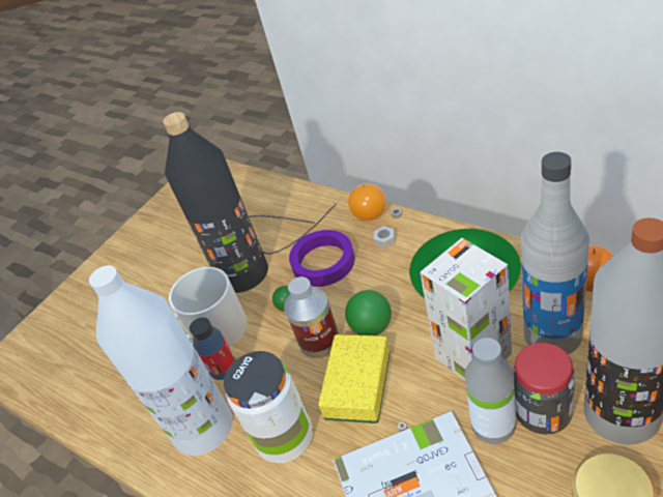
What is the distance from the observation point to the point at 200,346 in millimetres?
947

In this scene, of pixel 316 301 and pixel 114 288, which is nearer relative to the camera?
pixel 114 288

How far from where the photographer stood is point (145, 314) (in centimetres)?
75.8

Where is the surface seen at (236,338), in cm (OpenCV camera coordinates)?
(-14.3, 13.5, 103.8)

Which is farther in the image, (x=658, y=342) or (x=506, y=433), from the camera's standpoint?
(x=506, y=433)

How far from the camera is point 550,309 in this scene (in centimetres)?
84.0

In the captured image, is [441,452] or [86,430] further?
[86,430]

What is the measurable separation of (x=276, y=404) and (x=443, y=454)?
215 mm

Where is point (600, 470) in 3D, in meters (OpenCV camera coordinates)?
(0.295, 0.244, 0.756)

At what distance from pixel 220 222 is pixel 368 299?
0.245 meters

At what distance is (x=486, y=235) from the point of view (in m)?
1.067

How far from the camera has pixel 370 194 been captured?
1.127 m

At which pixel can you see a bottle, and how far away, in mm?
(628, 341), 673 mm

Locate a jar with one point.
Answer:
(544, 388)

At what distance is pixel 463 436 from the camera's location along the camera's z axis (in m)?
0.846

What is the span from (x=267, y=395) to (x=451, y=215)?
90.6 centimetres

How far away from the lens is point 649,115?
3.733 ft

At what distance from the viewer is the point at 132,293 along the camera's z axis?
2.469 ft

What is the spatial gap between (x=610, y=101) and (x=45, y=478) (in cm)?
158.9
